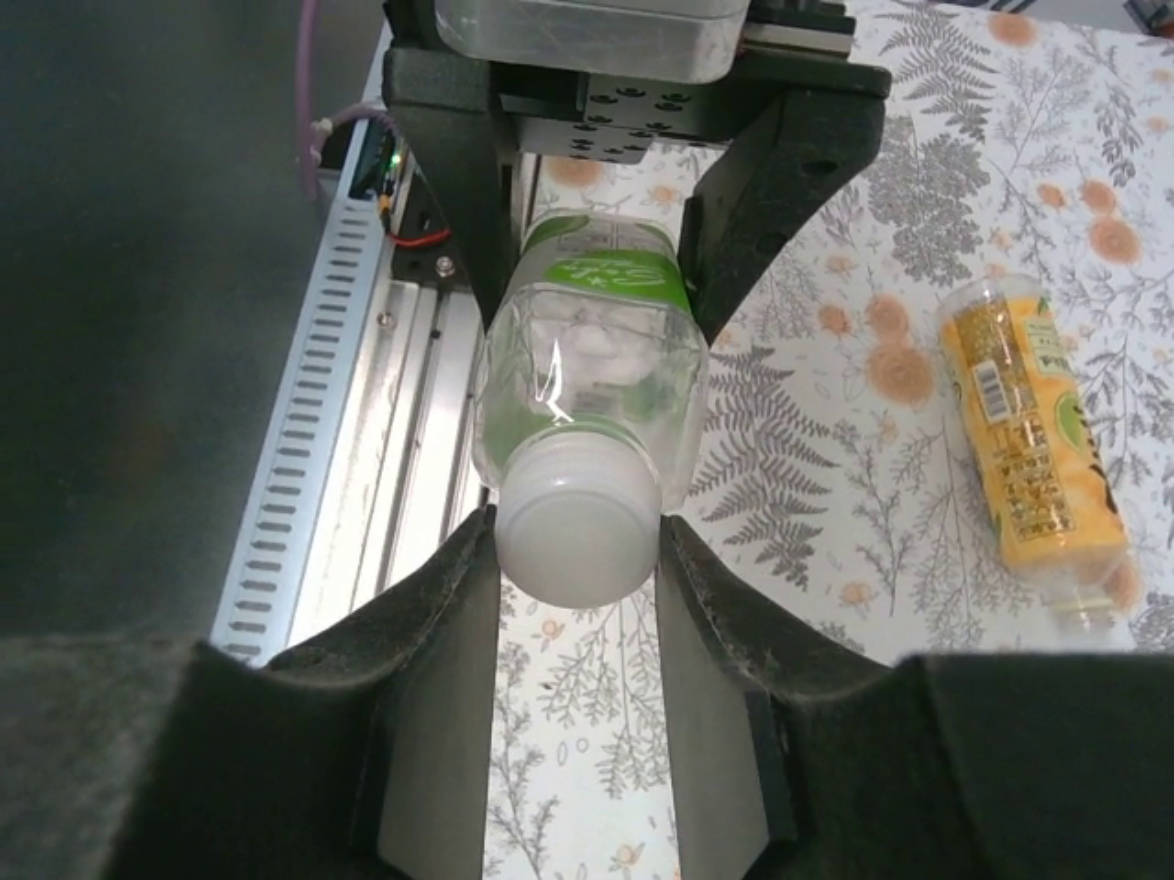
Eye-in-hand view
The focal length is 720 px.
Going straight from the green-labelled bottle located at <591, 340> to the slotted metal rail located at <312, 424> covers 31.1 centimeters.
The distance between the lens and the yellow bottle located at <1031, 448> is 40.2 centimeters.
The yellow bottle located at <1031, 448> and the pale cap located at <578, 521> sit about 36.7 centimeters from each other.
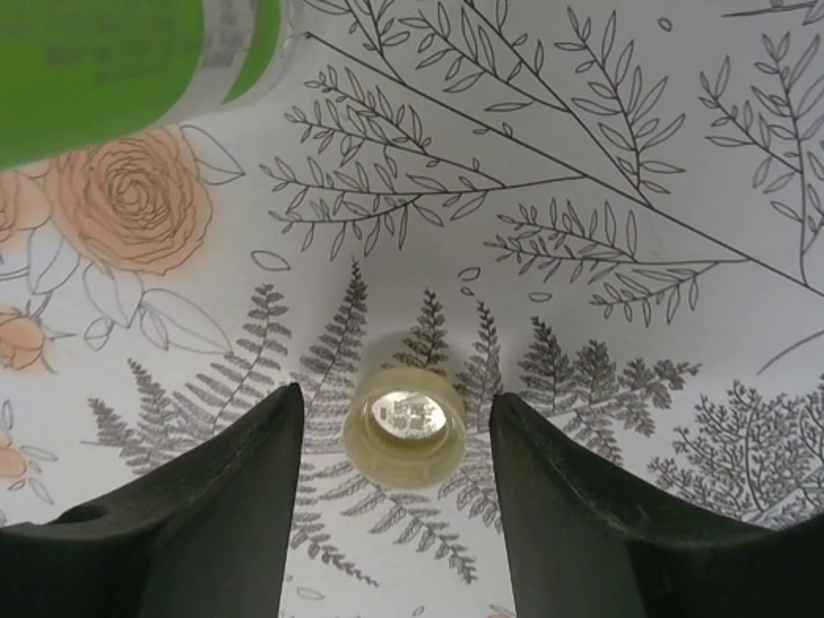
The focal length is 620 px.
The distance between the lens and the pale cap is 15.6 centimeters.
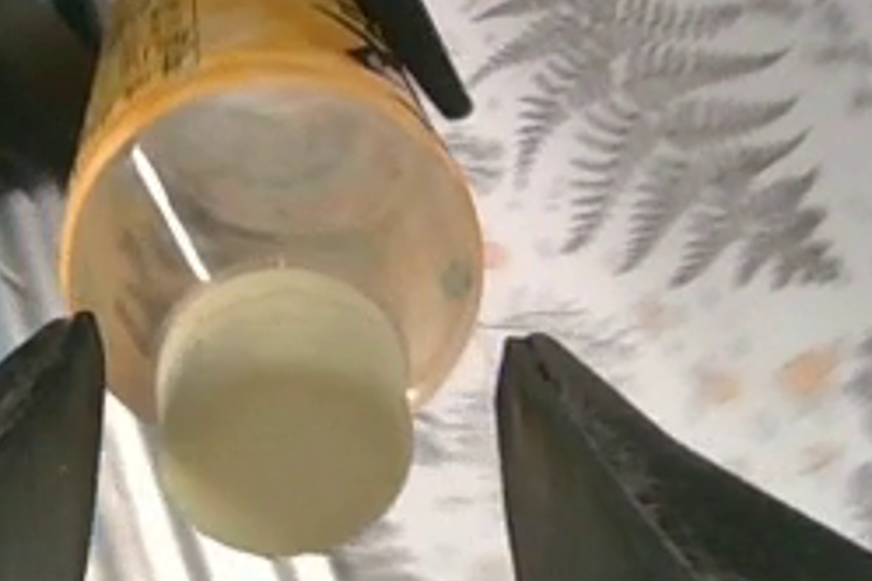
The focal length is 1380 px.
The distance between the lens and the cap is 15.4 centimeters.
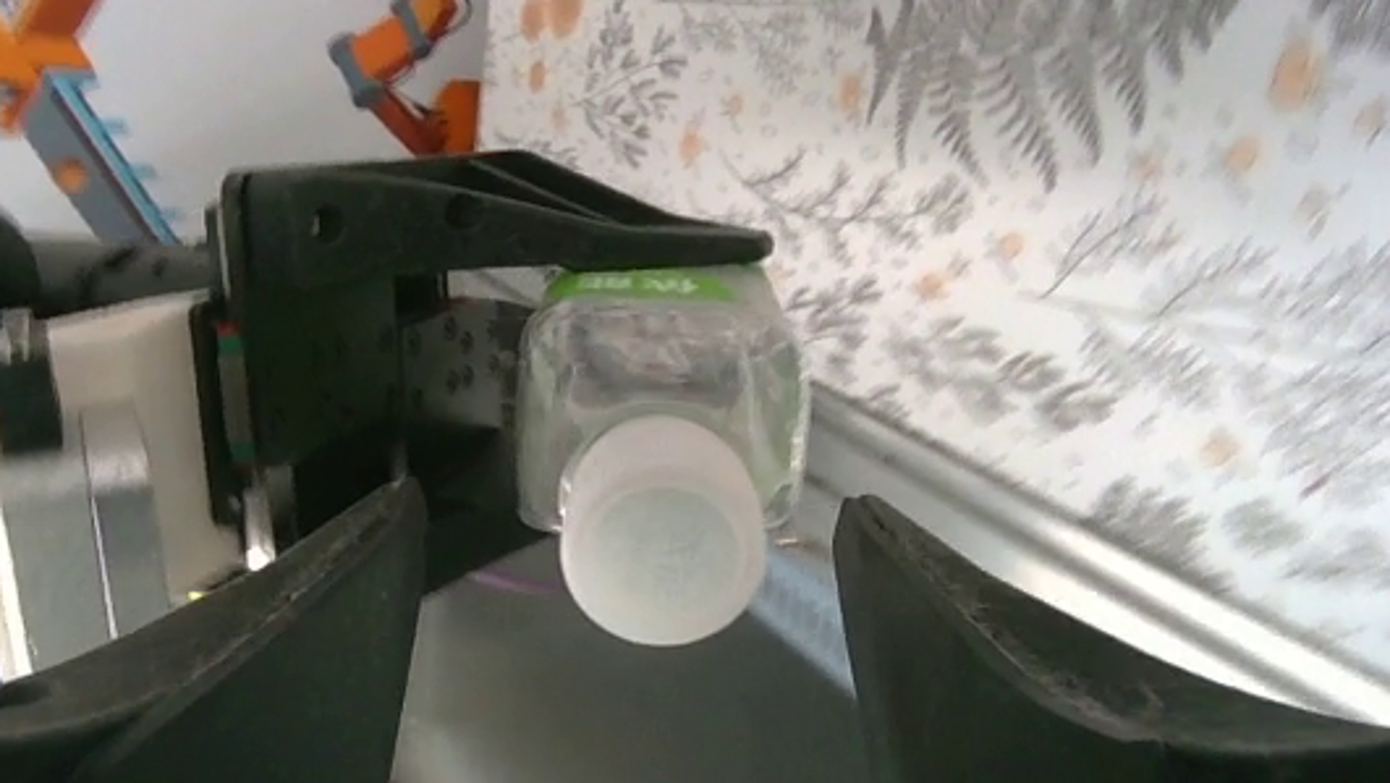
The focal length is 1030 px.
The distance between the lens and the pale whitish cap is 15.6 centimeters.
